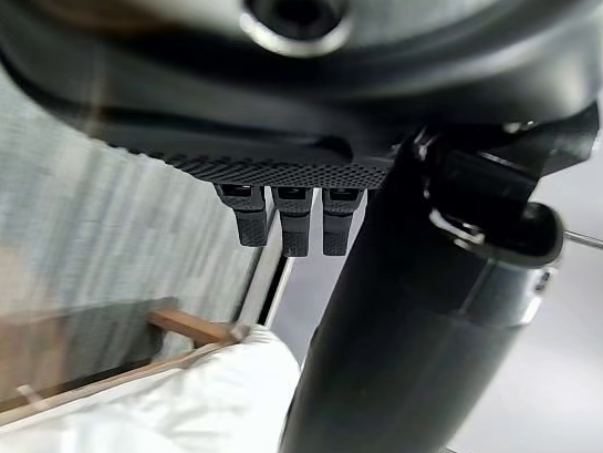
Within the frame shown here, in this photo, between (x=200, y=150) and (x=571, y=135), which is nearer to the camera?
(x=571, y=135)

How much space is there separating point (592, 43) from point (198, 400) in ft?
2.421

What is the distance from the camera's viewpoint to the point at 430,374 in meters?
0.057

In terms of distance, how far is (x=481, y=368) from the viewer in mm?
55

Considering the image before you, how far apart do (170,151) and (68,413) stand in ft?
1.979

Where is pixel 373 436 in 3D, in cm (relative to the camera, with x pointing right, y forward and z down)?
(1.5, 6.7, 4.4)

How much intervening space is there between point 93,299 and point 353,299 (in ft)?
3.908

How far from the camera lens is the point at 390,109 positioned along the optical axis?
0.051 m

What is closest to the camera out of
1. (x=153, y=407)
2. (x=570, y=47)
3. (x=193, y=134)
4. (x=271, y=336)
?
(x=570, y=47)

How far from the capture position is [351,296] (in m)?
0.065

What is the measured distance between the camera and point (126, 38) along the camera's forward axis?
50mm

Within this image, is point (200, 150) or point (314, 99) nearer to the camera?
point (314, 99)

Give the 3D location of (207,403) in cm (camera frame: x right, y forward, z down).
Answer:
(-18.0, 64.4, 34.2)

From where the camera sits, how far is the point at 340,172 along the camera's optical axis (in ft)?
0.292

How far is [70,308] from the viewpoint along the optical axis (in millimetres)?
983

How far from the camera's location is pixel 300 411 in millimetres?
79

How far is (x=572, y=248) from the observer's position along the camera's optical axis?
1.286 metres

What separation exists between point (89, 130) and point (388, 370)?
2.78 inches

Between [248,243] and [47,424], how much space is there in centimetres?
49.5

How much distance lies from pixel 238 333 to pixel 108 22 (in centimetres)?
105.0

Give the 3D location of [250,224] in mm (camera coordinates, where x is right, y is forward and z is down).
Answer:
(-26, 176, -1)

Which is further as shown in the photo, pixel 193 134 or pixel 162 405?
pixel 162 405

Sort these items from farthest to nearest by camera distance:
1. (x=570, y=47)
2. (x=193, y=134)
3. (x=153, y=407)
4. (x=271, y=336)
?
(x=271, y=336) → (x=153, y=407) → (x=193, y=134) → (x=570, y=47)
